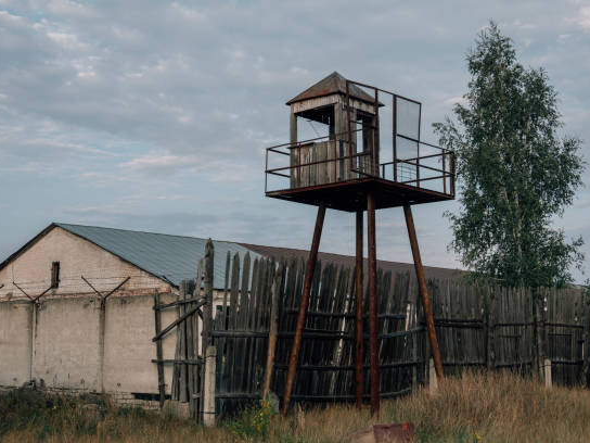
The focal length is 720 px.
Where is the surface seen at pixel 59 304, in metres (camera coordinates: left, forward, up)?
(8.63, 26.35, -3.04)

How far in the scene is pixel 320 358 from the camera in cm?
1423

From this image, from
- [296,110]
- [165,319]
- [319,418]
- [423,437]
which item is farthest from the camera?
[165,319]

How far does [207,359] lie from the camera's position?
493 inches

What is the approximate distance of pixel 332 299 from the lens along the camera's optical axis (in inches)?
566

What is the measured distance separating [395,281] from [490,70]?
16.6m

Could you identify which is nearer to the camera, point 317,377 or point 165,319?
point 317,377

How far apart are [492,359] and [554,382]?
10.2 feet

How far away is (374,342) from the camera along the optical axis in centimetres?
1383

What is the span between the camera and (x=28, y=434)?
465 inches

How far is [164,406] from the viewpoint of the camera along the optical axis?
14.0 m

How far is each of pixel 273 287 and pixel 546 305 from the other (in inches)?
359

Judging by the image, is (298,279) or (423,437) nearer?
(423,437)

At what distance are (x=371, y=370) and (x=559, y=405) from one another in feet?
11.3

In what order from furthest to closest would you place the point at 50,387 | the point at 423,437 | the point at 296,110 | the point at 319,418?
the point at 50,387, the point at 296,110, the point at 319,418, the point at 423,437

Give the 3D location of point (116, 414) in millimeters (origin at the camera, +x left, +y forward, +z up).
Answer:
(3738, 15065, -4035)

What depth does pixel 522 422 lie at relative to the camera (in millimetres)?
11441

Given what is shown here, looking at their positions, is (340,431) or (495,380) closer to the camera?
(340,431)

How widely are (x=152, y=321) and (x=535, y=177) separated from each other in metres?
16.0

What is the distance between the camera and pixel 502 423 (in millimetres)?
10824

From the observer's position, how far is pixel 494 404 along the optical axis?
464 inches

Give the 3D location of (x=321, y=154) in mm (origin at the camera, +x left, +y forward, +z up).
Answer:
(-553, 14860, 1386)

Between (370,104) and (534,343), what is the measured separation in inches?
320
